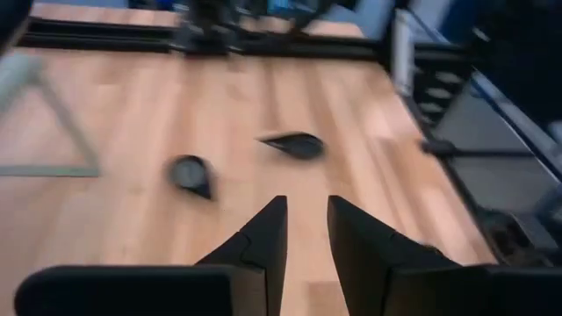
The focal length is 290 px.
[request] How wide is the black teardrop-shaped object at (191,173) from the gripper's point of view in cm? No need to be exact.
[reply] 5 centimeters
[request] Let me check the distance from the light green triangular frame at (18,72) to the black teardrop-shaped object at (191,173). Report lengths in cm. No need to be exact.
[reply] 18 centimeters
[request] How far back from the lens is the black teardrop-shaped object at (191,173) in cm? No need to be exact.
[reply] 35 centimeters
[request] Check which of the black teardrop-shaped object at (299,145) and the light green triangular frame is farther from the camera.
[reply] the black teardrop-shaped object
